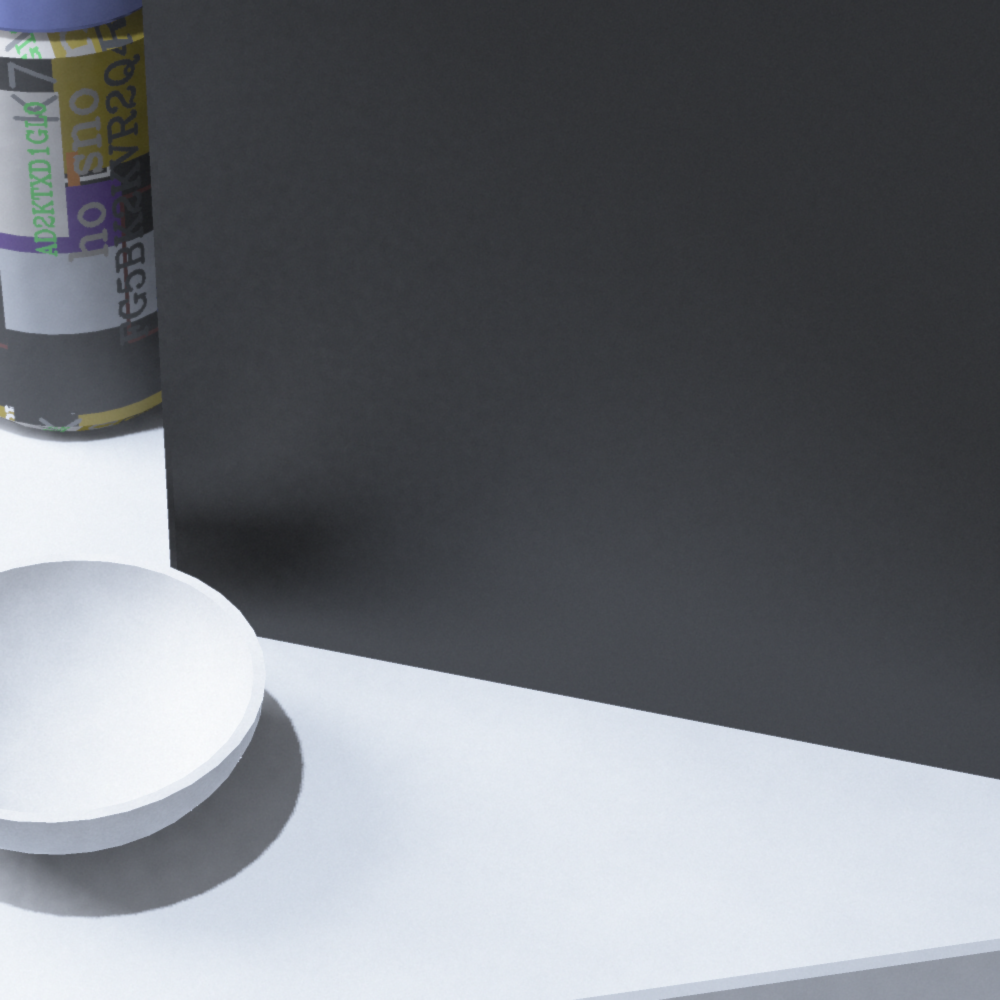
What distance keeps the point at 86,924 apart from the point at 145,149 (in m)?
0.223

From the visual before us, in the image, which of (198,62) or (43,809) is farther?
(43,809)

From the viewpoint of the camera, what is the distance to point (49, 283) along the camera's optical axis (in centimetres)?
69.4

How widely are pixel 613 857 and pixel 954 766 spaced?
0.096 m

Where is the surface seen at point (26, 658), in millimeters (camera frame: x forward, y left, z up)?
(639, 123, -41)

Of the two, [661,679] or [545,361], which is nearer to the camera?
[545,361]

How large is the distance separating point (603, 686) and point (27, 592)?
0.501ft

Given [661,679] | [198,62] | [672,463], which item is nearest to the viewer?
[198,62]

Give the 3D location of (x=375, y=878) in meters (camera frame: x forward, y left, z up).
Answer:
(0.596, 0.030, -0.092)

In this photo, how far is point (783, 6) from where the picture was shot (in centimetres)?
51.9

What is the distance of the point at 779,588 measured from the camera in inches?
24.11

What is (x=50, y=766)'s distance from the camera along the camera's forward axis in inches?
24.25

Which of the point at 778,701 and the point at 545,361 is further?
the point at 778,701

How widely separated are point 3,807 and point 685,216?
221 millimetres

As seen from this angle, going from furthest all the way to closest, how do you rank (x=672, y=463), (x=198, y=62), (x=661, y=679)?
(x=661, y=679) → (x=672, y=463) → (x=198, y=62)

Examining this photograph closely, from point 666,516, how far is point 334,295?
9.9 cm

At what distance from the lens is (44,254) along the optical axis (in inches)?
27.08

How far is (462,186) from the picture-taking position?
56.4 cm

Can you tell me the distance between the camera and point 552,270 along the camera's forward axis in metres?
0.572

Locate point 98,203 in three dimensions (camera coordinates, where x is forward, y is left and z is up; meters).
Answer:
(0.682, 0.112, 0.083)

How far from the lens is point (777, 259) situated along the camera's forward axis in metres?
0.556

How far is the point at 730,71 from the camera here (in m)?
0.531

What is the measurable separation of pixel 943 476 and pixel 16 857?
0.242 meters
